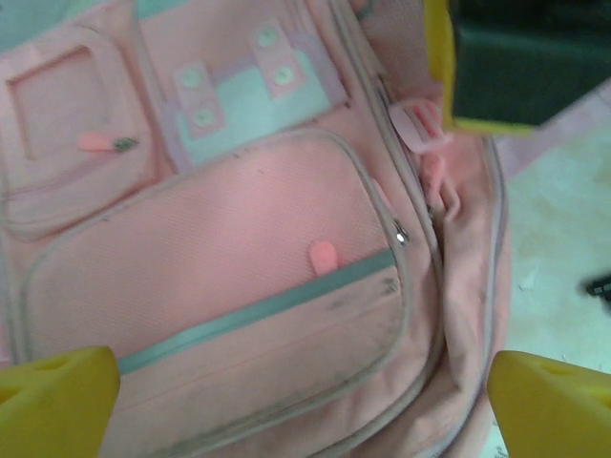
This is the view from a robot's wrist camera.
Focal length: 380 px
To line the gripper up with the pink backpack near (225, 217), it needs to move forty-four millimetres to the left.
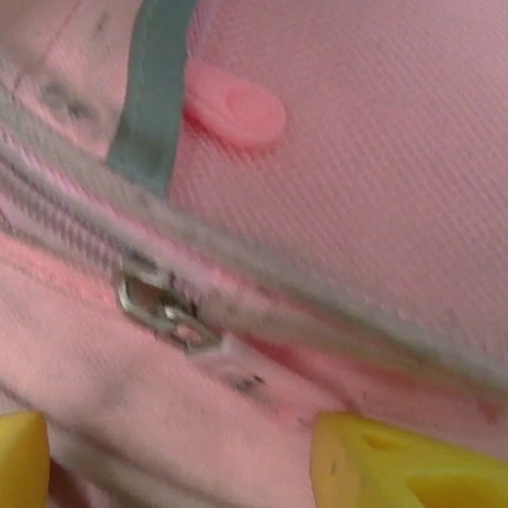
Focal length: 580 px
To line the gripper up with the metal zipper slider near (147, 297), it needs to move five millimetres to the left.
